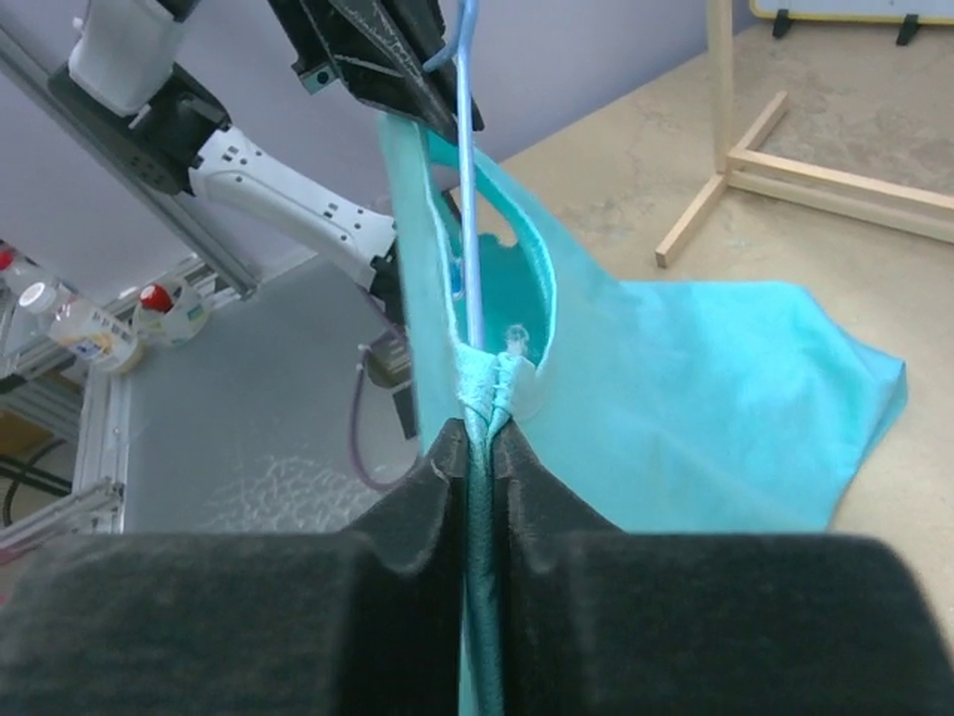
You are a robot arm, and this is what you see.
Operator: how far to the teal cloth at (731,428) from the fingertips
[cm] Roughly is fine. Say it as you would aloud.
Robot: Forty-two centimetres.
